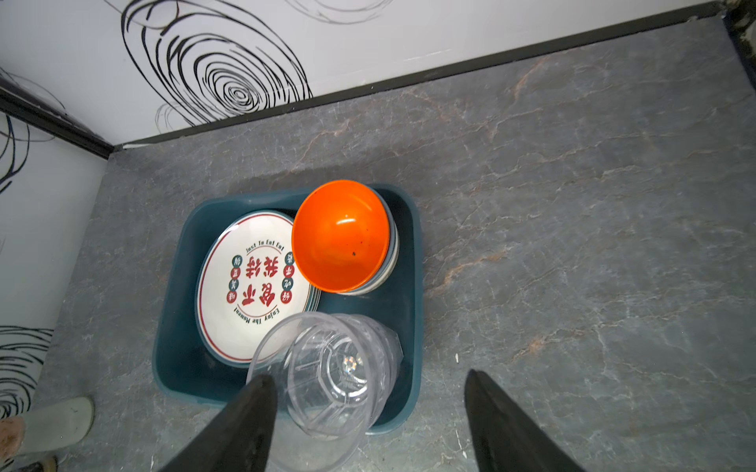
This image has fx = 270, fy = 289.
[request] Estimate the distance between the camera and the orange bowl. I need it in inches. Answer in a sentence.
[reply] It's roughly 12.4 inches from the lens.
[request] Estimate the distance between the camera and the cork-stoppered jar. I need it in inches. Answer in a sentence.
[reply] It's roughly 16.0 inches from the lens.
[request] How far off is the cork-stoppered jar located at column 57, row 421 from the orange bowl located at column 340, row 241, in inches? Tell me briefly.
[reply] Close to 20.7 inches.
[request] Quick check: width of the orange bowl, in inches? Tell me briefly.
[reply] Looks like 4.8 inches.
